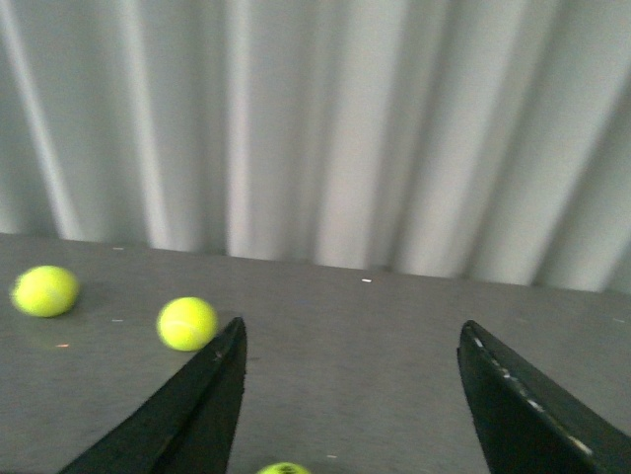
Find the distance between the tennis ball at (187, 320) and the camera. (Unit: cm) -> 47.5
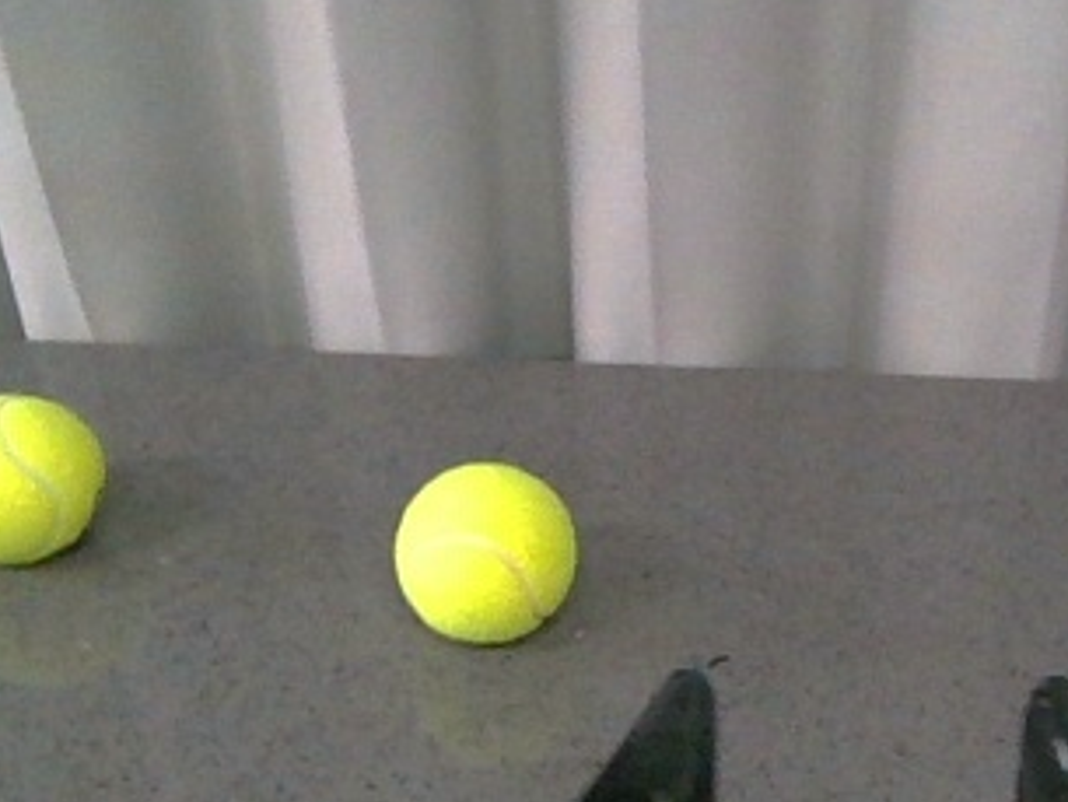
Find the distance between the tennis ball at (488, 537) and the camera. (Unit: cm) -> 50.3
